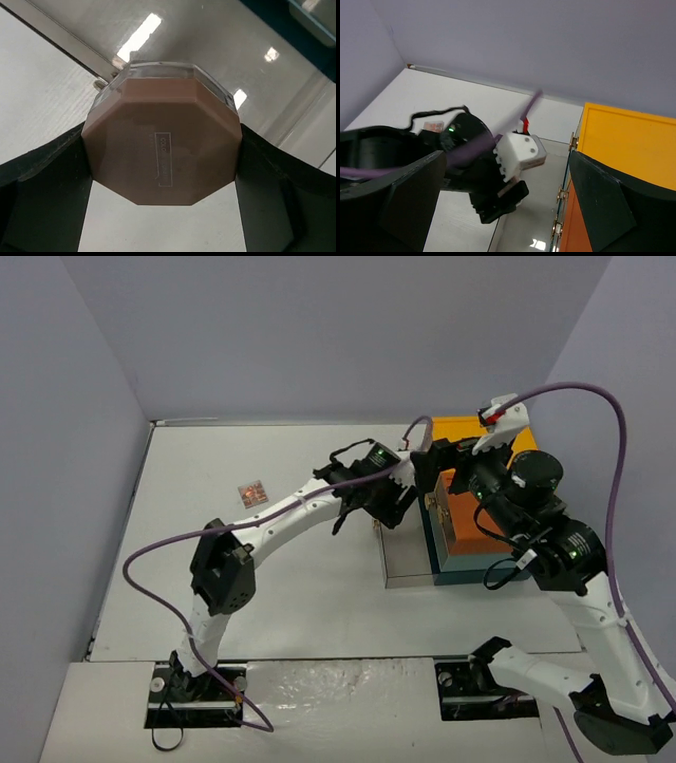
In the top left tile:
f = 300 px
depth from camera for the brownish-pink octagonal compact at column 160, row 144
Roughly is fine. 12 centimeters
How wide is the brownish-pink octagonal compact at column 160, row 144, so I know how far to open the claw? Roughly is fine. 6 centimeters
